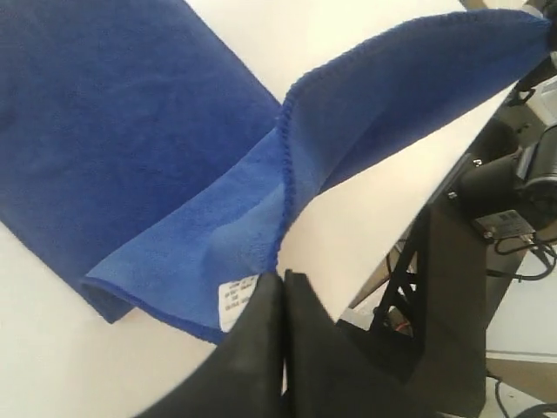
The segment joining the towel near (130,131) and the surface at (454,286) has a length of 435 millimeters.
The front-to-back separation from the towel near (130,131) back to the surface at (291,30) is 131 millimeters.
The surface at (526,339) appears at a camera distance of 1263 millimeters.
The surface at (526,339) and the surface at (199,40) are 1277 millimeters apart.
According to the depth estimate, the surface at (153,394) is 374 millimeters from the camera.
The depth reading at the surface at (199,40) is 491 millimeters.
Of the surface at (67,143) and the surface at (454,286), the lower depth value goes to the surface at (67,143).
